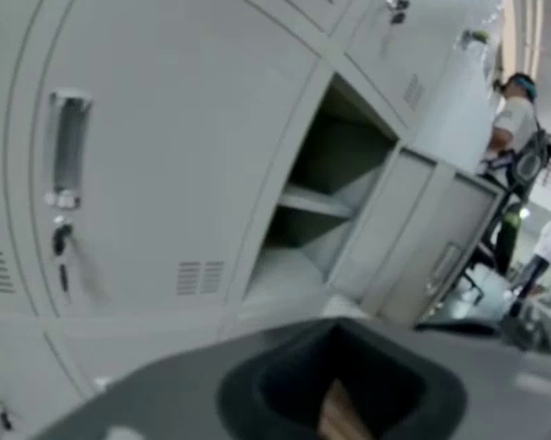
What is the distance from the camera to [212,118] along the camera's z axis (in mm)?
213

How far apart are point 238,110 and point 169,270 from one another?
22.1cm

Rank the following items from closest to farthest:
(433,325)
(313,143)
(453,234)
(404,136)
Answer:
(433,325)
(453,234)
(404,136)
(313,143)

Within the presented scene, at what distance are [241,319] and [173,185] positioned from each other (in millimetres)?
297

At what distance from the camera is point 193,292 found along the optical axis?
12.28 inches

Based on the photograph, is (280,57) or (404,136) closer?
(280,57)

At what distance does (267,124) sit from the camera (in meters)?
0.242

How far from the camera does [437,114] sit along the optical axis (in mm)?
380

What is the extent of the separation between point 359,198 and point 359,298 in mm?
267

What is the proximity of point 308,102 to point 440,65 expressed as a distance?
1.346 feet

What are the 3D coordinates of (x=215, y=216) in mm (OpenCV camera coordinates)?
(-78, -4, 272)

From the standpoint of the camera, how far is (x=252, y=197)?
285 millimetres

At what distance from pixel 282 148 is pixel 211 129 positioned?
9.3 cm

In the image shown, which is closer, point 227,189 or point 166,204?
point 166,204

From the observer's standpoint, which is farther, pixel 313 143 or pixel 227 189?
pixel 313 143

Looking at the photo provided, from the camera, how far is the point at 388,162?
1.324 ft

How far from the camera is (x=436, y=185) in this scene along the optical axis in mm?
343

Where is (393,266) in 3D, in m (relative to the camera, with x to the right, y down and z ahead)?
(0.268, 0.112, 0.412)

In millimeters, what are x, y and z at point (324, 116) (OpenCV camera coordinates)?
(152, -355, 636)

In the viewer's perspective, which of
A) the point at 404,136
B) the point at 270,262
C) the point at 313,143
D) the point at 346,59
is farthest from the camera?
the point at 313,143

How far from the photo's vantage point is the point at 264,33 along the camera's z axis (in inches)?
7.18

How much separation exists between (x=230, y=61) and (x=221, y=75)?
1.7 centimetres

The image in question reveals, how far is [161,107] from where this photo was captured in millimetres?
184
